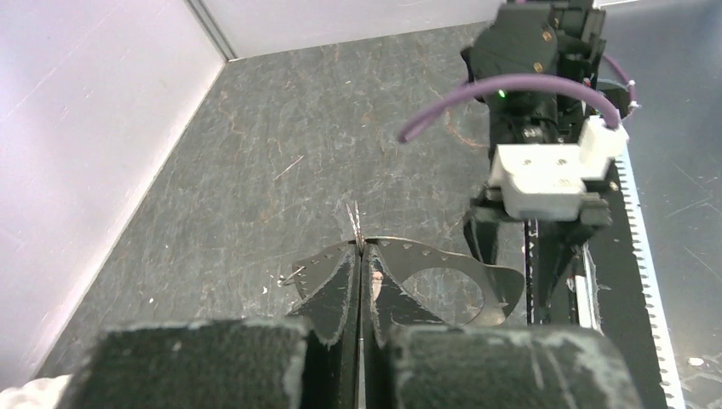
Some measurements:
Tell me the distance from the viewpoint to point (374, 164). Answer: 610mm.
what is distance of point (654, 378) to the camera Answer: 349mm.
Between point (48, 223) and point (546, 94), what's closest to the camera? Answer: Point (546, 94).
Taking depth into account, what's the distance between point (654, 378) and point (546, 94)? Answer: 295mm.
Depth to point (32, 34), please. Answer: 591mm.
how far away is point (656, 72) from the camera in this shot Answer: 554mm.
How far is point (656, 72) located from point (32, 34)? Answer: 985mm.
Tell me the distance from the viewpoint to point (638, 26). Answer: 619mm.
